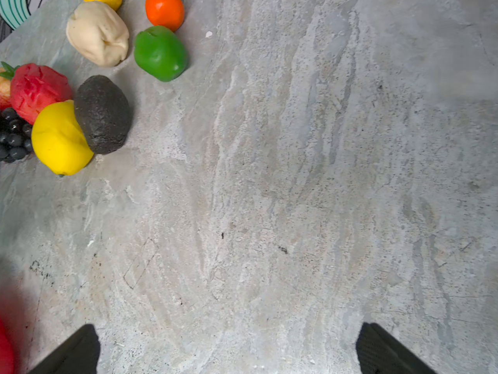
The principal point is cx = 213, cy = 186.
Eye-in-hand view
- Using a camera-centered coordinate system with x right, y up, z forward, where is the avocado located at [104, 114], in mm?
= (-134, 75, 286)
